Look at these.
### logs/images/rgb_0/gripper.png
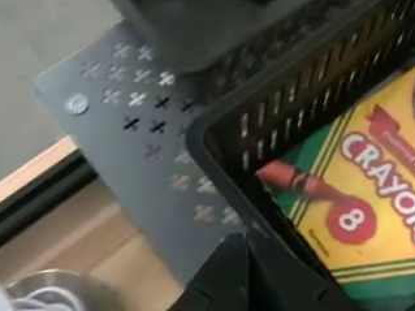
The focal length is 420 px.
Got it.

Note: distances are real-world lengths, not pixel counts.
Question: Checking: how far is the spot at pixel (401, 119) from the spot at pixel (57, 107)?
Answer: Roughly 145 millimeters

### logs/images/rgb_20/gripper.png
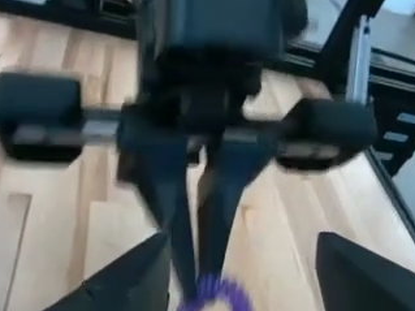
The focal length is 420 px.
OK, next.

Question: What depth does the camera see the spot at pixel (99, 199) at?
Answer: Roughly 338 millimeters

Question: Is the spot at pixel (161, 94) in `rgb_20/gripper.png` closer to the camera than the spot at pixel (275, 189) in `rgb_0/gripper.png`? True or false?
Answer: False

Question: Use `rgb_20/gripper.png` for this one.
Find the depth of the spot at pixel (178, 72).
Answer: Roughly 194 millimeters

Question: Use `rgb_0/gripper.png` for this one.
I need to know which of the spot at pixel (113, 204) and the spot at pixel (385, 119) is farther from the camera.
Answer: The spot at pixel (113, 204)

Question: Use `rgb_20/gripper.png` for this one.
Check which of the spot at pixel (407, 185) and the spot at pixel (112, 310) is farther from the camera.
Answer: The spot at pixel (407, 185)

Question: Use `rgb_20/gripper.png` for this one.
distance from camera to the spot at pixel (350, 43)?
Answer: Roughly 585 millimeters

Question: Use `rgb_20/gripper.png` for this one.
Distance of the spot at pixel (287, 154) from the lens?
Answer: Roughly 239 millimeters

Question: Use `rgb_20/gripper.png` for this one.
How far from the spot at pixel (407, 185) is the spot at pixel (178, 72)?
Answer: Roughly 2082 millimeters

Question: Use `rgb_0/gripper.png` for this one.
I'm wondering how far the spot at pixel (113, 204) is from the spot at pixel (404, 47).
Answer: Roughly 208 millimeters

